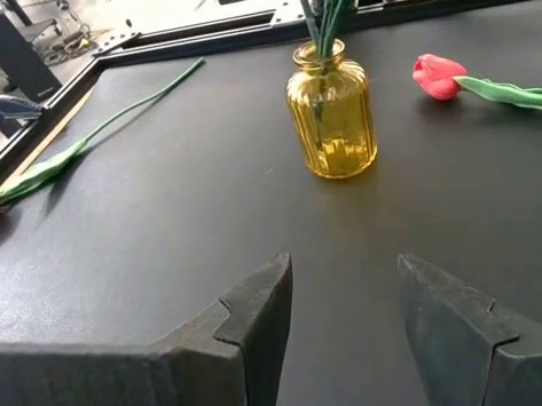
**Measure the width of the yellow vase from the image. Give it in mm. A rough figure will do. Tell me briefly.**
Roughly 57 millimetres.

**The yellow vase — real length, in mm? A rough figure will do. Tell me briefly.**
89 millimetres or so.

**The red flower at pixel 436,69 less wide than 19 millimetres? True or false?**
false

